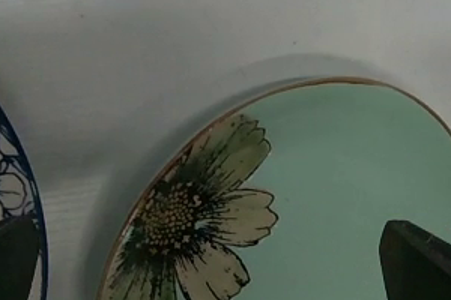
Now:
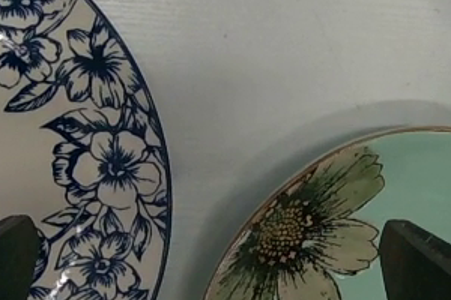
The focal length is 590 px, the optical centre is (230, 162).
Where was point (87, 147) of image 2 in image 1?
out of view
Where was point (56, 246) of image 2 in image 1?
out of view
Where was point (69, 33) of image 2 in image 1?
out of view
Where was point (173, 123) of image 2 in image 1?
[37, 122]
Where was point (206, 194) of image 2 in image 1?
[88, 192]
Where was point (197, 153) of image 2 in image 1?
[70, 150]
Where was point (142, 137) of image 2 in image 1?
out of view
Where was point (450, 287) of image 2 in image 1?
on the gripper
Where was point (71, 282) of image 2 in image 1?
out of view
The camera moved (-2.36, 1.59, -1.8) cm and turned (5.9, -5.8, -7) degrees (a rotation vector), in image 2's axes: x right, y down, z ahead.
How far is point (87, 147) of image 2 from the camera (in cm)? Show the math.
Match in image 1: out of view, so can't triangulate
Depth ≈ 21.4 cm
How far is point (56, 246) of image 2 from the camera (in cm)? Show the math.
Match in image 1: out of view, so can't triangulate
Depth ≈ 22.0 cm
